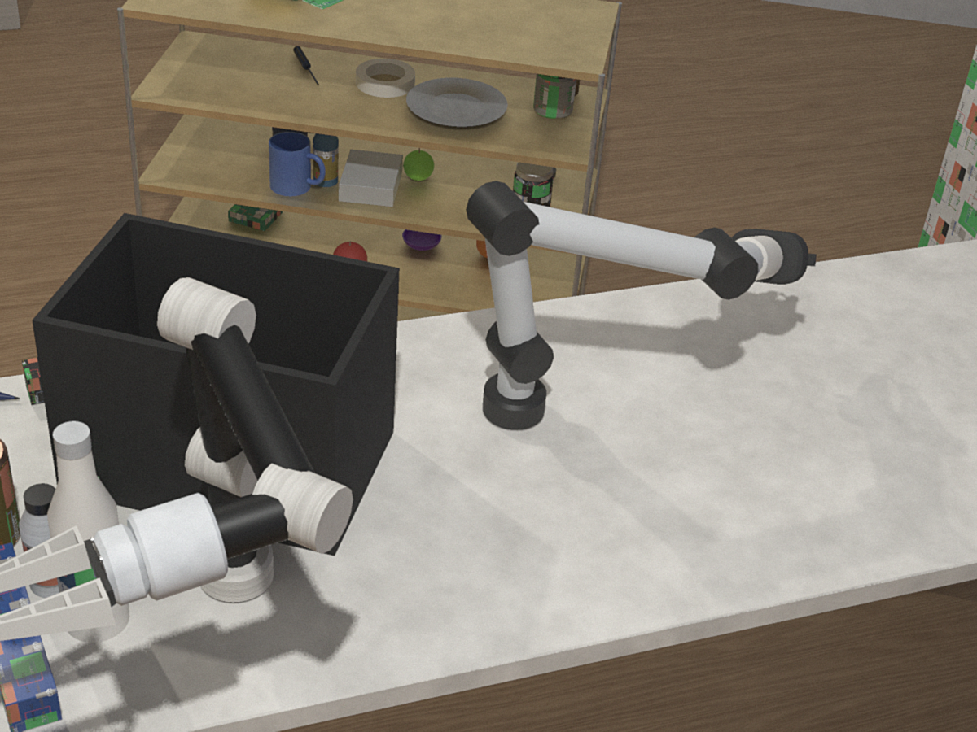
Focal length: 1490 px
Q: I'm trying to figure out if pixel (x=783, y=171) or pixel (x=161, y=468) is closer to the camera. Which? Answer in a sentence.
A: The nearer one is pixel (x=161, y=468).
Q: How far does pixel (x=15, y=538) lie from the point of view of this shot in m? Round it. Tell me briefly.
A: About 1.5m from the camera.
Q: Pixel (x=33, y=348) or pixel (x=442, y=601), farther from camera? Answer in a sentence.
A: That would be pixel (x=33, y=348).
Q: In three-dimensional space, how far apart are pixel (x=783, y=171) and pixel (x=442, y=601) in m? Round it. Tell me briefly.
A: Close to 2.6m.
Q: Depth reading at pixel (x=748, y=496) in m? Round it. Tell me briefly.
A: Looks like 1.6m.
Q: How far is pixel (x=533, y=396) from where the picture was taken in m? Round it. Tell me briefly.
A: Estimated at 1.7m.
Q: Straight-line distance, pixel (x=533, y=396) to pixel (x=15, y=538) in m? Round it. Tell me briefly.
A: Roughly 0.6m in a straight line.
